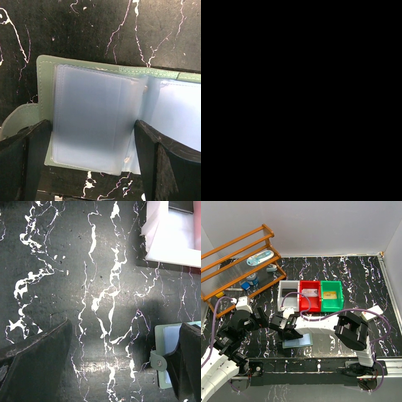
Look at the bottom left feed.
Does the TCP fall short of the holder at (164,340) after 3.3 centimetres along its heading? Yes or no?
Yes
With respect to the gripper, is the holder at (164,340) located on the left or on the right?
Right
